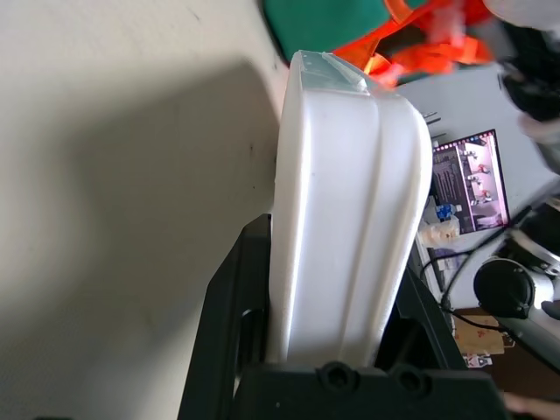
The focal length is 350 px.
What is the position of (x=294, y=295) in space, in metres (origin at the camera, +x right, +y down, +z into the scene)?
(0.003, 0.018, 0.073)

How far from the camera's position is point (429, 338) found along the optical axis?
0.08 metres

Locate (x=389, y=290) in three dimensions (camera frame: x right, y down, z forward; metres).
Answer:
(0.024, 0.017, 0.074)

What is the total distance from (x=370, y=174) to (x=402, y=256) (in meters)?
0.02

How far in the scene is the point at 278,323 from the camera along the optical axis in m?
0.08

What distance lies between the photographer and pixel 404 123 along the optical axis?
63 mm

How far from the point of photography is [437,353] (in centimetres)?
7.5

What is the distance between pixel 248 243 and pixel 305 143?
46 millimetres

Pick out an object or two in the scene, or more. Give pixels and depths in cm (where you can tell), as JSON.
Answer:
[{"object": "monitor", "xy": [468, 178]}, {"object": "case", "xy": [340, 175], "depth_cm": 6.3}]

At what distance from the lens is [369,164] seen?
0.207 feet

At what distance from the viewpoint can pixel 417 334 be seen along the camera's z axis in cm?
8.2

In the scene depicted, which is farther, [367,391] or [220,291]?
[220,291]

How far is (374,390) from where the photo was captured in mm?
59

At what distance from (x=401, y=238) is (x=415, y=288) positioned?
0.098 ft

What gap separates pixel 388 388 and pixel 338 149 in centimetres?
4.3

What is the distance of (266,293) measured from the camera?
3.34 inches

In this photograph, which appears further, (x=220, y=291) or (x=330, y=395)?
(x=220, y=291)
